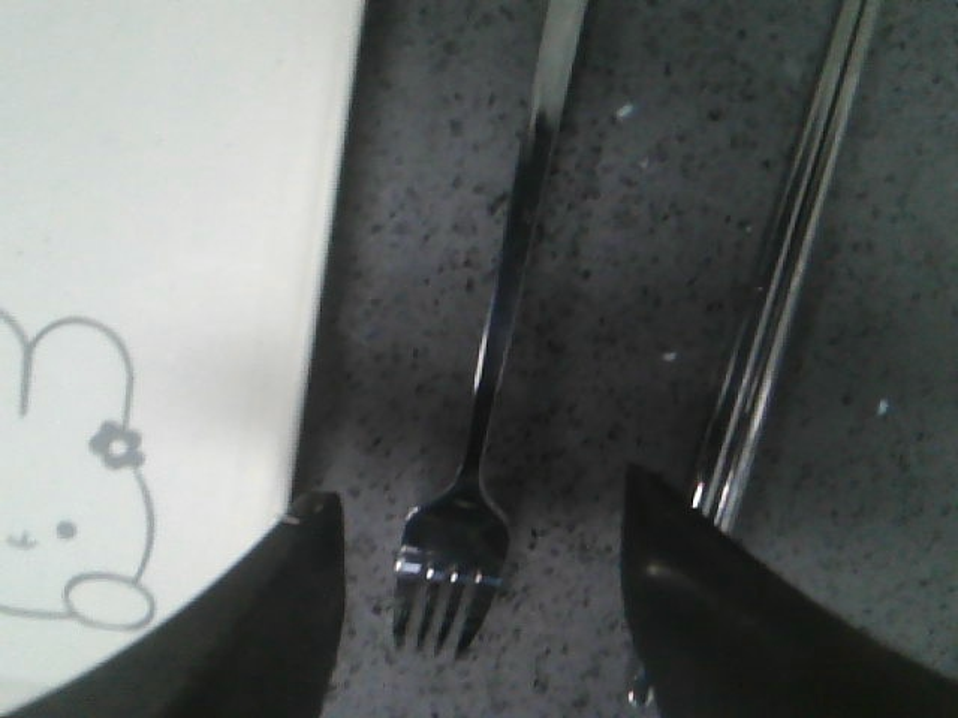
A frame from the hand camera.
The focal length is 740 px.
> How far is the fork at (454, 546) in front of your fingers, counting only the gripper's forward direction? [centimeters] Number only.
4.7
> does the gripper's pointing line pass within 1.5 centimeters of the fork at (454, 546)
No.
